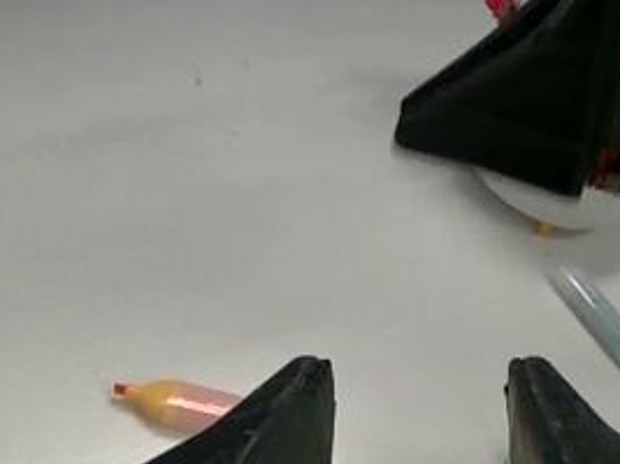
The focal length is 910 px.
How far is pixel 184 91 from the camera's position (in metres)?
0.635

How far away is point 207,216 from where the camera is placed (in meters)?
0.562

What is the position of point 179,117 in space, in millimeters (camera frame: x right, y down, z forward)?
(-82, -74, 616)

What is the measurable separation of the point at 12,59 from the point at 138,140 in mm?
95

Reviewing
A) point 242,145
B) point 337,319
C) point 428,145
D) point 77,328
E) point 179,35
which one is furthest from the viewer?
point 179,35

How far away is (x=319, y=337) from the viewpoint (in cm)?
52.4

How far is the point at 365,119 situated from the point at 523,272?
16.4 cm

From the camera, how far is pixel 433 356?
21.17 inches

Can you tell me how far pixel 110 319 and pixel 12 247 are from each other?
6.6 cm

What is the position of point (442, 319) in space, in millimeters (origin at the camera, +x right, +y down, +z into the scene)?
(83, 54, 560)

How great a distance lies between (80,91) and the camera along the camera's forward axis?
1.983 feet

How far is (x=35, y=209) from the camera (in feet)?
1.735

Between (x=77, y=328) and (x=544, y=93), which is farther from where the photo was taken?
(x=77, y=328)

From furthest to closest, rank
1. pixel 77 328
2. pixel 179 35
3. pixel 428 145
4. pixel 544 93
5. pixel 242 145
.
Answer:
pixel 179 35, pixel 242 145, pixel 77 328, pixel 428 145, pixel 544 93

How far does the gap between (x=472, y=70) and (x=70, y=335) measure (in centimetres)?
25.0

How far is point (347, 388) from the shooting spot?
1.656 ft

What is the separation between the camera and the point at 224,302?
0.521m

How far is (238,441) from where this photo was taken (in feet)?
0.343

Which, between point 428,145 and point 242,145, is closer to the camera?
point 428,145

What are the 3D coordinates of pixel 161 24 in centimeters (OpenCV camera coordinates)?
(-10.3, -14.7, 67.7)

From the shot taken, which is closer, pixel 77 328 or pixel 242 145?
pixel 77 328

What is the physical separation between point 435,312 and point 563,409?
456 millimetres

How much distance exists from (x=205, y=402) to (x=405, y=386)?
4.73 inches
